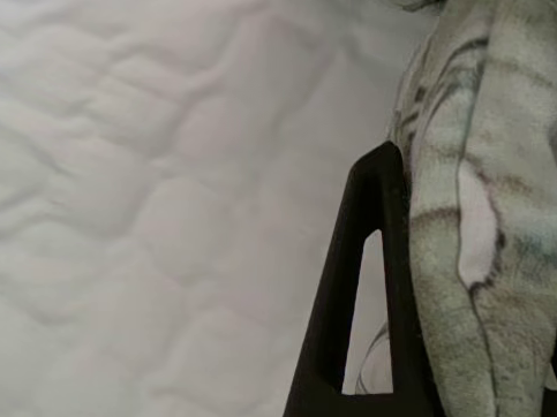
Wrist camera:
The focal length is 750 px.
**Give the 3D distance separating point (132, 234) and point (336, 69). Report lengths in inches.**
That's roughly 6.8 inches.

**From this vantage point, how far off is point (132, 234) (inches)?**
Maybe 19.9 inches.

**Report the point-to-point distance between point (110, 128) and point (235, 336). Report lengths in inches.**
It comes to 6.4 inches.

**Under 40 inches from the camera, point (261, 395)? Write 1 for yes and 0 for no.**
1

